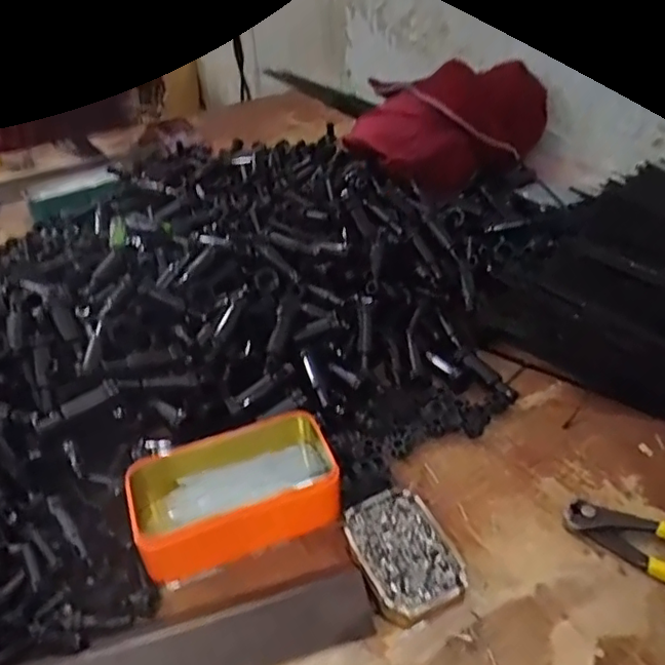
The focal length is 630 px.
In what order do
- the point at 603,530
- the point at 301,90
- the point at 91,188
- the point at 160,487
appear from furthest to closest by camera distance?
1. the point at 301,90
2. the point at 91,188
3. the point at 160,487
4. the point at 603,530

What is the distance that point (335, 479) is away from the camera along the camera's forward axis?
44.8 cm

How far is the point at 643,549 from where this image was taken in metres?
0.424

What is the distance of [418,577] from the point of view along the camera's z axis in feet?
1.344

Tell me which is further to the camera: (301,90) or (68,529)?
(301,90)

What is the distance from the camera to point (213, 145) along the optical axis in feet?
3.354

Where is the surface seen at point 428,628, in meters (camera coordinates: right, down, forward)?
(0.061, 0.189, 0.400)

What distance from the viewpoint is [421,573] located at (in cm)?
41.3

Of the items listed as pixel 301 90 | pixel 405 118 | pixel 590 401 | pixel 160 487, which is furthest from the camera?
pixel 301 90

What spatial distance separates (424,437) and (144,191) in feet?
1.602

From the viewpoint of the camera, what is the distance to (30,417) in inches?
19.86

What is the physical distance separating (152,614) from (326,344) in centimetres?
25.3

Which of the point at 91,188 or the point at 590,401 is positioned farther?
the point at 91,188

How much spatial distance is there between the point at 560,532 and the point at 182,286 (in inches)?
14.63

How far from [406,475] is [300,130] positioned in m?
0.676

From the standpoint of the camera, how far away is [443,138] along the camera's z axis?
71.6 centimetres

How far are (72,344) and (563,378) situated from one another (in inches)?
17.02

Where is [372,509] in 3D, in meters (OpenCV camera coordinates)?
(0.028, 0.126, 0.445)

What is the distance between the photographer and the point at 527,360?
0.572 metres

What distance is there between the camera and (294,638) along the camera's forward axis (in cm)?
39.2

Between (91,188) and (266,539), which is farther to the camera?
(91,188)

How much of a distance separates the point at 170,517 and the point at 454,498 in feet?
0.702

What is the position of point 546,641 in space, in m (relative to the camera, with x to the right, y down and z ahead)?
(0.132, 0.191, 0.386)
